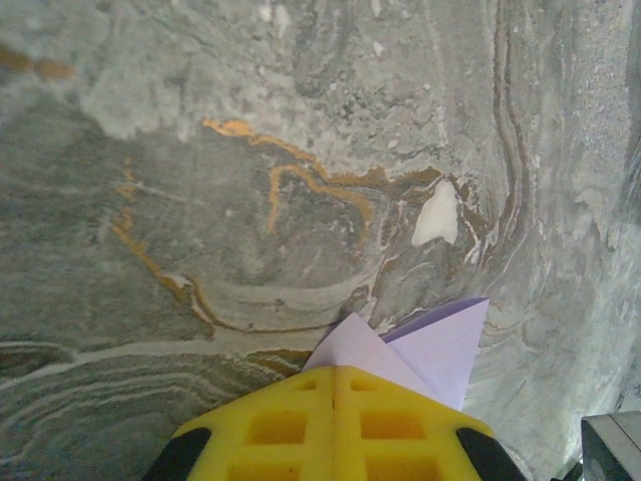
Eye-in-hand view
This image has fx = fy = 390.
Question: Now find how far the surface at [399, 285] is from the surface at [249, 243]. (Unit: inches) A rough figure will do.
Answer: About 2 inches apart.

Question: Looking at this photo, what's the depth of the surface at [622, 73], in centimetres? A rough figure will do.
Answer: Maybe 17 centimetres.

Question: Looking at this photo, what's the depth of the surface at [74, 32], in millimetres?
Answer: Maybe 44 millimetres.

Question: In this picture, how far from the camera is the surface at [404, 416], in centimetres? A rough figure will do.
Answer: 7 centimetres or so.

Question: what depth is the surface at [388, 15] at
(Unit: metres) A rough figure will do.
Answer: About 0.07 metres.

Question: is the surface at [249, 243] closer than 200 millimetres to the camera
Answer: Yes

